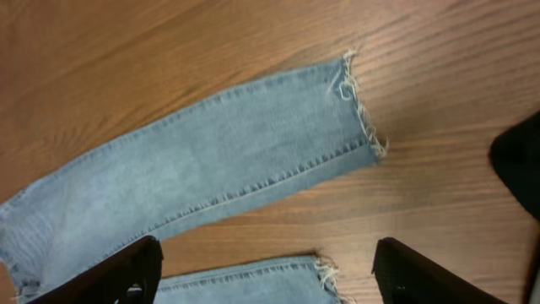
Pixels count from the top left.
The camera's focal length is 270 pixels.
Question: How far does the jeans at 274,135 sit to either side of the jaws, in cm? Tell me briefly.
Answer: 0.7 cm right.

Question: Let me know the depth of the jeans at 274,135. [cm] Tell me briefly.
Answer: Its depth is about 34.4 cm.

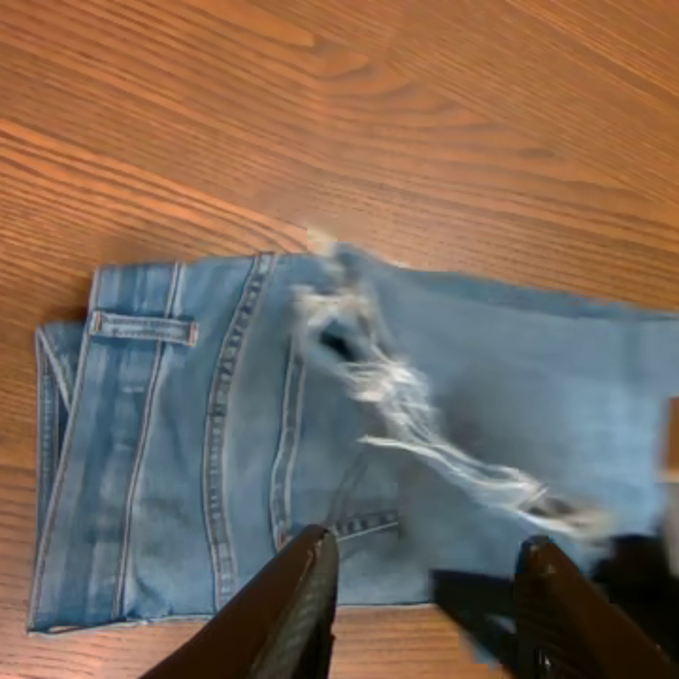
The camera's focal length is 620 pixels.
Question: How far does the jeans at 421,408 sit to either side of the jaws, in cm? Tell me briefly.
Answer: 0.5 cm left.

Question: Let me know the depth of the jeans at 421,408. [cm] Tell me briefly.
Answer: Its depth is about 38.8 cm.

